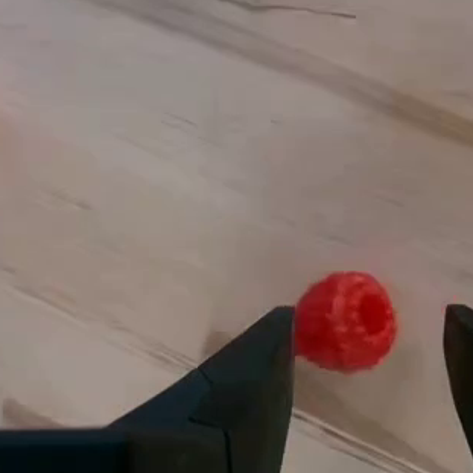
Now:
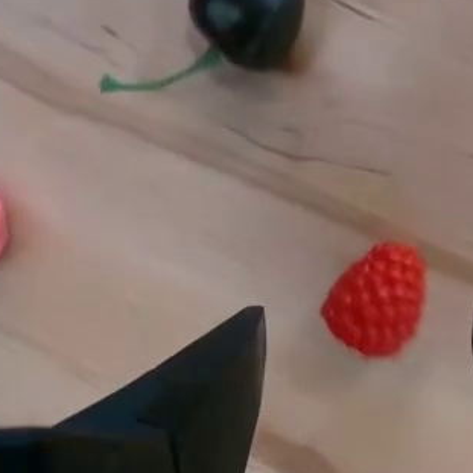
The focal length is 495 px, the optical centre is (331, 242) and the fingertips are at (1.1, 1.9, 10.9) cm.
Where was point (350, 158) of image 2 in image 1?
[318, 3]
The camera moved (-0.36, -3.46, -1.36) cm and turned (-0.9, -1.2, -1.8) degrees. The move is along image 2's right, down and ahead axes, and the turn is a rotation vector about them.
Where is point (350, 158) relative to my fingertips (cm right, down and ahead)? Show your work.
In image 1: (318, 3)
Lens distortion: small
With the camera's turn undone = (318, 3) rotated by (0.9, 1.2, 1.8) degrees = (336, -7)
Shift in y = -7 - 158 = -165 px
Pixels from centre = -7 - 242 = -249 px
Depth = (focal length * move down - pixels from centre * move ahead) / shift = (495 * (-3.46) - (-249) * (-1.36)) / (-165) = (-1712.7 - 338.64) / (-165) = -2051.34 / (-165) = 12.4 cm
Right of the camera = (x - centre x) * depth / focal length = (350 - 331) * 12.4 / 495 = 0.5 cm
Down from the camera = (y - centre y) * depth / focal length = (158 - 242) * 12.4 / 495 = -2.1 cm
From the fingertips = (right, down, depth) - fingertips = (0.5, -2.1, 12.4) - (1.1, 1.9, 10.9) = (-0.6, -4.0, 1.5) cm
Is that point where the fingertips would close? no
